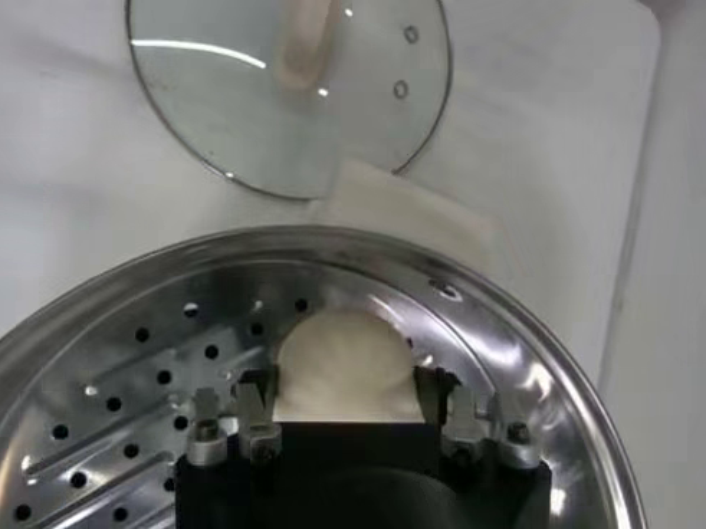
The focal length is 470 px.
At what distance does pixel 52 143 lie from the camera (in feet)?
1.116

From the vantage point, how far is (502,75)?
0.462m

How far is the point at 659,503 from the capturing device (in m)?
0.388

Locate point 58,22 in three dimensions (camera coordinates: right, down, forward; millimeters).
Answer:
(-227, -187, 347)

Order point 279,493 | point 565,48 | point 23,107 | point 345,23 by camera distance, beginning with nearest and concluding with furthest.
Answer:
point 279,493 → point 23,107 → point 345,23 → point 565,48

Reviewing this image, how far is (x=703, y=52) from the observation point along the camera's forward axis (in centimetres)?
47.7

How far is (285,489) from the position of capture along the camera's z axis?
0.433 ft

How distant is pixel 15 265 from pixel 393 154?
12.18 inches

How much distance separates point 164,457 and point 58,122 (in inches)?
10.46

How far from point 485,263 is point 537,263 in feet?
0.183

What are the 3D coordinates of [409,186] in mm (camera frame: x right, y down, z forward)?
(49, -69, 421)

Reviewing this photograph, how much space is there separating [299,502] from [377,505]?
2.1 centimetres

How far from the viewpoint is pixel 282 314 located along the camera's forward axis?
0.244m

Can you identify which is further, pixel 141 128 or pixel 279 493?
pixel 141 128

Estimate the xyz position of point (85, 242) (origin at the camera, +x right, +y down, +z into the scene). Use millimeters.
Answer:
(-201, -17, 341)

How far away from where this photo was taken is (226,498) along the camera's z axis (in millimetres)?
128

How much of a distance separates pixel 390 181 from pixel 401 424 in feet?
0.921

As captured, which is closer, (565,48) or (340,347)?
(340,347)

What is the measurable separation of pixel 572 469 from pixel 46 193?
1.258 ft

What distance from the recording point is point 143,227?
0.354 meters

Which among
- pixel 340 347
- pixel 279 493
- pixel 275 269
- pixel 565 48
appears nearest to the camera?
pixel 279 493

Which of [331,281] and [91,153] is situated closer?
[331,281]

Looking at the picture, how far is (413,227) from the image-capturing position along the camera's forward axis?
419 mm
